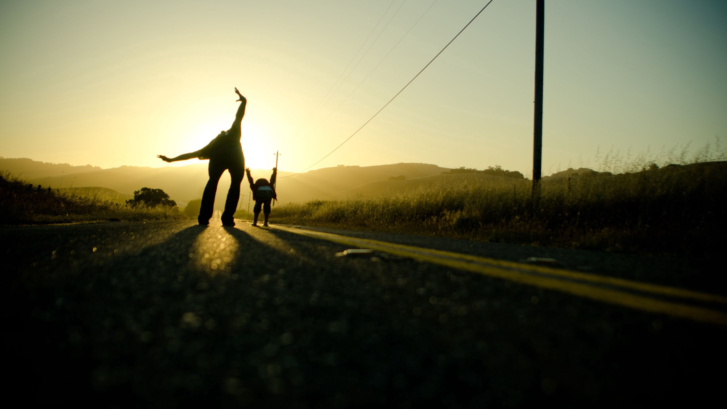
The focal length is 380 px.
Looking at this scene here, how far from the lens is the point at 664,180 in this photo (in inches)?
311

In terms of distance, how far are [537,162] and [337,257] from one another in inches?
368

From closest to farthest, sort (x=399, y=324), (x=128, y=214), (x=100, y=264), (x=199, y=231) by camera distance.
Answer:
(x=399, y=324) < (x=100, y=264) < (x=199, y=231) < (x=128, y=214)

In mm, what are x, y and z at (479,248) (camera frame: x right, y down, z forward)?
(1250, 479, 4105)

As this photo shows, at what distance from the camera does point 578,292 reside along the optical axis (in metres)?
1.80

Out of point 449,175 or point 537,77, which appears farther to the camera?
point 449,175

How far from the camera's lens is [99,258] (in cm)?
285

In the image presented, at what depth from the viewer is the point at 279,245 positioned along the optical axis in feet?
13.8

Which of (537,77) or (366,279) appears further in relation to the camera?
(537,77)

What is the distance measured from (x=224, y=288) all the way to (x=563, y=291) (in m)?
1.65

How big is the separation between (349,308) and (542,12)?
42.4 ft

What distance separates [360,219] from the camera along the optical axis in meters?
15.3

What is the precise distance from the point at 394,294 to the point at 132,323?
41.6 inches

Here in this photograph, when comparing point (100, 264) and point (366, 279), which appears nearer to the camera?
point (366, 279)

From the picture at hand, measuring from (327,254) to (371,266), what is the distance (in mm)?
797

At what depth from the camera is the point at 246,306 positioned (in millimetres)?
1551

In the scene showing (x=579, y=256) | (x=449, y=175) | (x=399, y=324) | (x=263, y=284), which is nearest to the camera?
(x=399, y=324)

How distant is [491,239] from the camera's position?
296 inches

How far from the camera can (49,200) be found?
13.4 meters

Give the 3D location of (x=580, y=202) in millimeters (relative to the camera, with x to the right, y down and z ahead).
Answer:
(4989, -49, 8742)

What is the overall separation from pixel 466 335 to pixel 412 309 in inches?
14.1

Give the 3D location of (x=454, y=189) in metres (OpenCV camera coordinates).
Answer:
(3.14, -0.52, 13.13)

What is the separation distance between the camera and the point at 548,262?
2.84 metres
